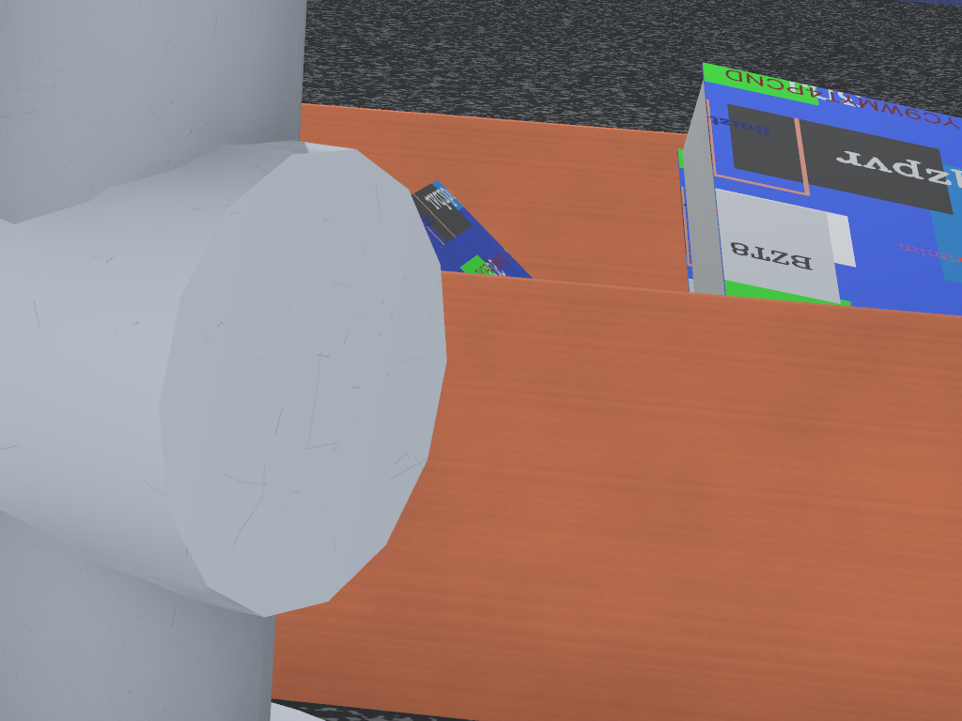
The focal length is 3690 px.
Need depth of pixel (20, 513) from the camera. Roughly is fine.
~77cm.
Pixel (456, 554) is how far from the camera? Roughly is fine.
~98cm.
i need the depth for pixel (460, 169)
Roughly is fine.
~137cm.
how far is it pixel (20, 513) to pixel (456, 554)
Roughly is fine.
~23cm.
